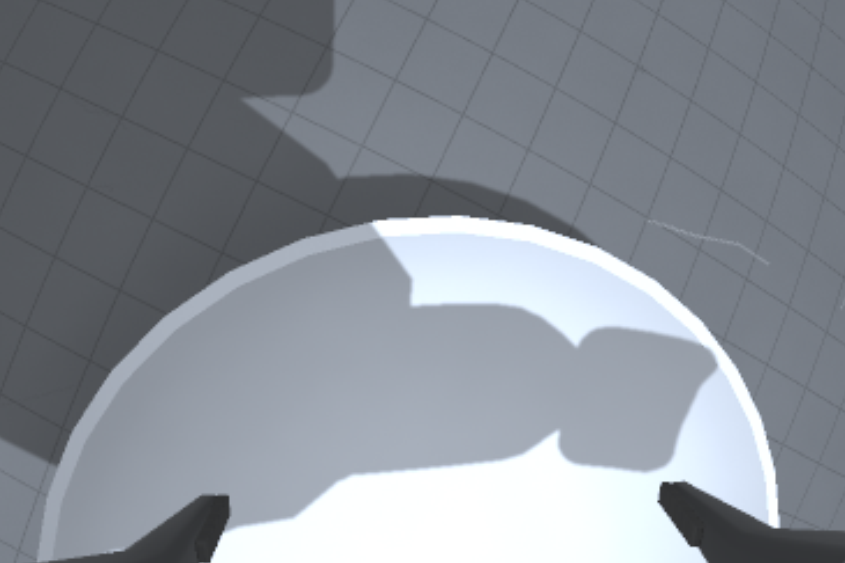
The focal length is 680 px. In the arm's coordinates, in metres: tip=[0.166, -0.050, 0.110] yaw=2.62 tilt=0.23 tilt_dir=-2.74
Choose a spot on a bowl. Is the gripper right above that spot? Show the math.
Bowl: pixel (424, 455)
Spot straight below the gripper: (418, 460)
Gap right in the picture ≈ 0.002 m
Gap up in the picture ≈ 0.001 m
Picture right, in the arm's axes = (cos(yaw), sin(yaw)) = (cos(2.62), sin(2.62)) = (-0.867, 0.498)
Picture up, in the arm's axes = (-sin(yaw), cos(yaw)) = (-0.498, -0.867)
Move = gap right · picture right + gap up · picture up = 0.002 · (-0.867, 0.498) + 0.001 · (-0.498, -0.867) = (-0.002, 0.000) m
Target = tip + move = (0.166, -0.050) + (-0.002, 0.000) = (0.164, -0.050) m
Length of the move = √((-0.002)² + 0.000²) = 0.002 m
Lined up (within 0.02 m)? 0.002 < 0.02, so yes
